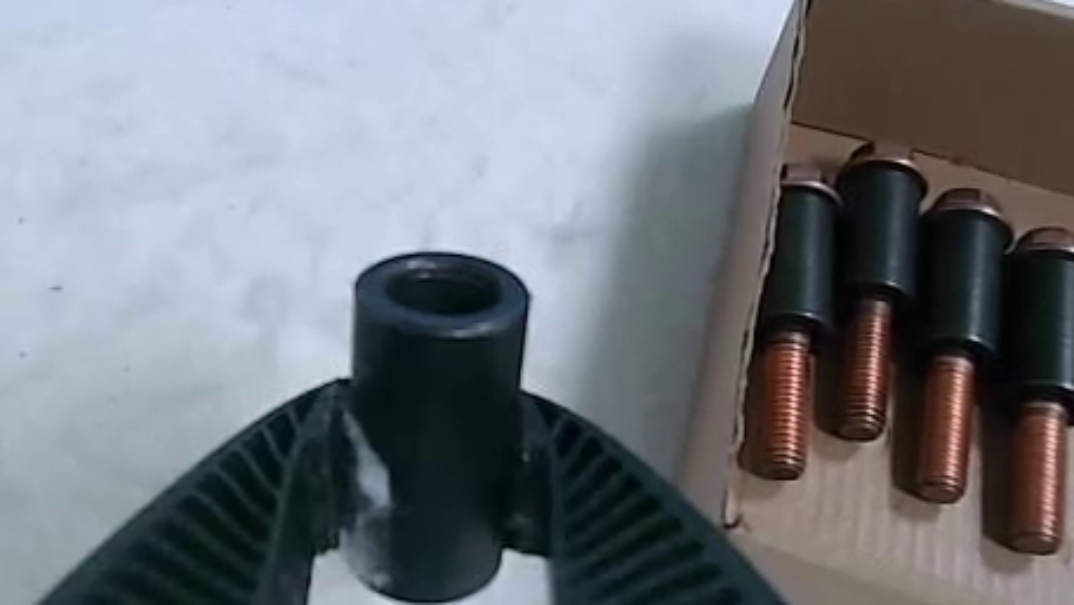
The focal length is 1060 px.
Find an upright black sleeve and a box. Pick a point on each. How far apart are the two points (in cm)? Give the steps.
Upright black sleeve: pixel (441, 321), depth ~ 11.6 cm
Box: pixel (1018, 78), depth ~ 24.4 cm
Difference in the image plane ~ 13.7 cm
Depth difference = 24.4 - 11.6 = 12.8 cm
Straight-line distance = sqrt(difference in the image plane**2 + depth difference**2) = sqrt(13.7**2 + 12.8**2) = 18.7 cm
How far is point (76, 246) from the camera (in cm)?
23.8
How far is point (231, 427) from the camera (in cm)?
21.4
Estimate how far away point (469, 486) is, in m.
0.12
